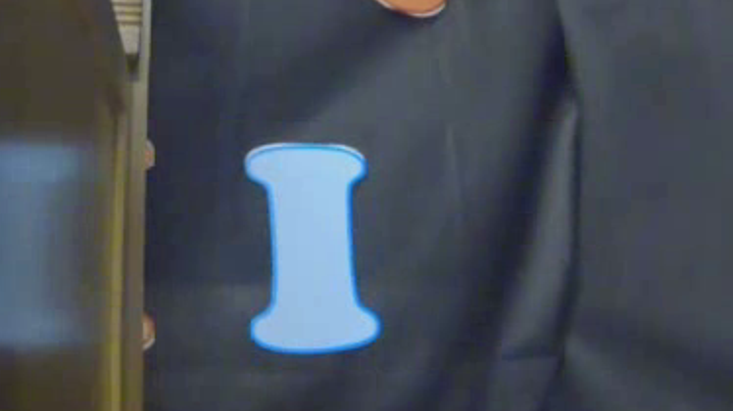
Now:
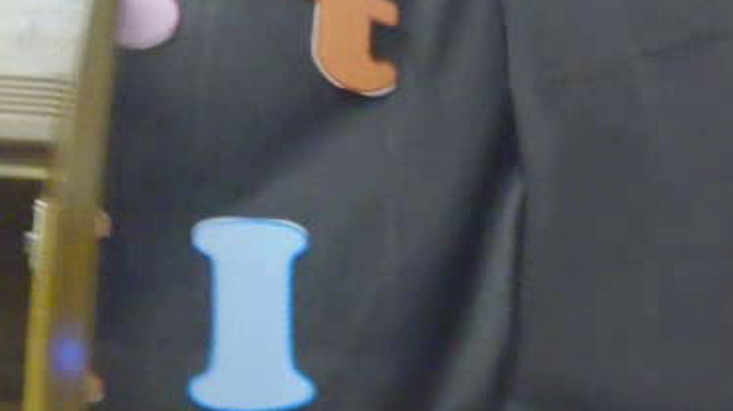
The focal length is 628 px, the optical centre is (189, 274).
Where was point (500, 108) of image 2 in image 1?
[551, 33]
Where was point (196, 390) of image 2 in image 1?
[258, 329]
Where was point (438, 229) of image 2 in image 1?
[496, 158]
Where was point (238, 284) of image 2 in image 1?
[296, 214]
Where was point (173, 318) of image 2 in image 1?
[232, 252]
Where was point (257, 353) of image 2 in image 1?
[319, 287]
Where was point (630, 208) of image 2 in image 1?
[691, 139]
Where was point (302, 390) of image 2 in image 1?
[366, 326]
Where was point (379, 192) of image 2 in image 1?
[435, 119]
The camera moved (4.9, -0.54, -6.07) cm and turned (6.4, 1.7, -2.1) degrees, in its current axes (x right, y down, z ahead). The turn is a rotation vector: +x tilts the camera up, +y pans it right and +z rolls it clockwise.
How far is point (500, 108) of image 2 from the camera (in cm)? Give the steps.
Same point in image 1: (551, 33)
Lens distortion: too large to triangulate
Estimated depth ≈ 105.5 cm
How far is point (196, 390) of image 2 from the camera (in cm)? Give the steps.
Same point in image 1: (258, 329)
Lens distortion: too large to triangulate
Estimated depth ≈ 85.7 cm
